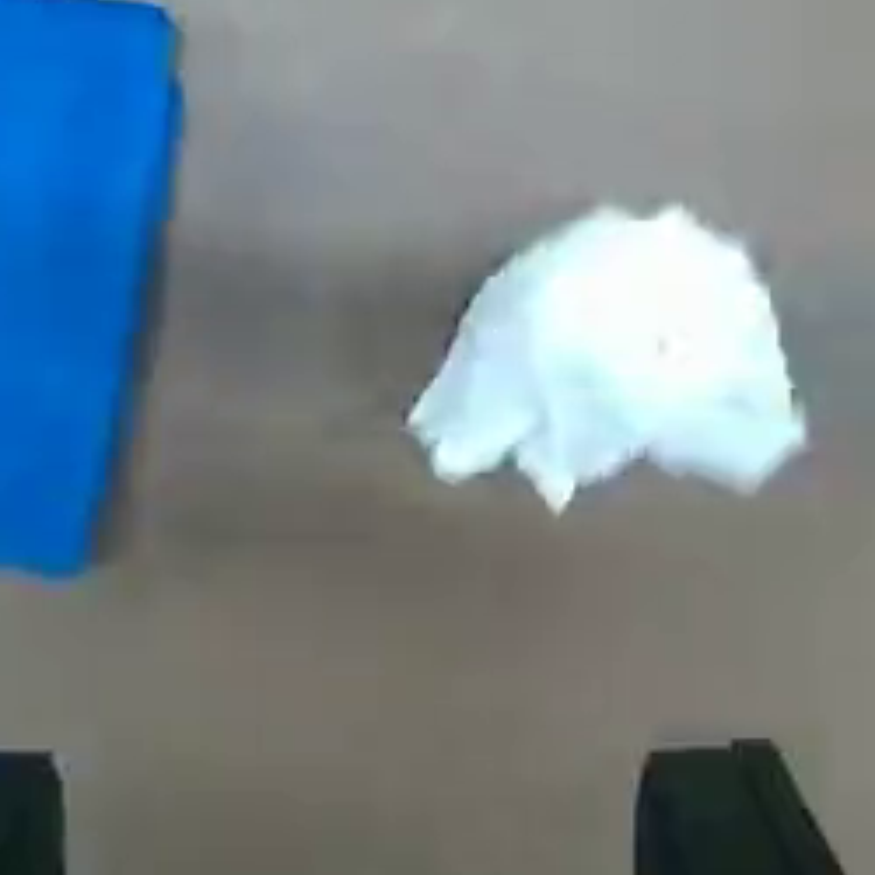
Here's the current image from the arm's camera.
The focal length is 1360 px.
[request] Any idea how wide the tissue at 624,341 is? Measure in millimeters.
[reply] Approximately 114 mm.
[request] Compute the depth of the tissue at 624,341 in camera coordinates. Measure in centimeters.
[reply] 43.2 cm.
